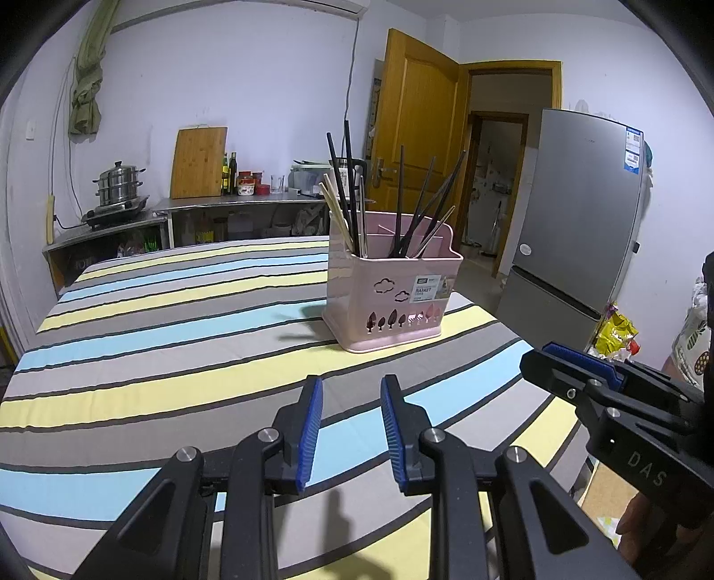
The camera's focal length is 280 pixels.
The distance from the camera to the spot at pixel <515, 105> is 202 cm.
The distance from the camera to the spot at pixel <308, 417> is 9 cm.
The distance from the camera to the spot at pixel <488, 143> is 295 cm.
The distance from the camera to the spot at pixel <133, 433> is 16 cm.
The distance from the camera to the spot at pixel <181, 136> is 113 cm.
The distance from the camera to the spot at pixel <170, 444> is 17 cm.
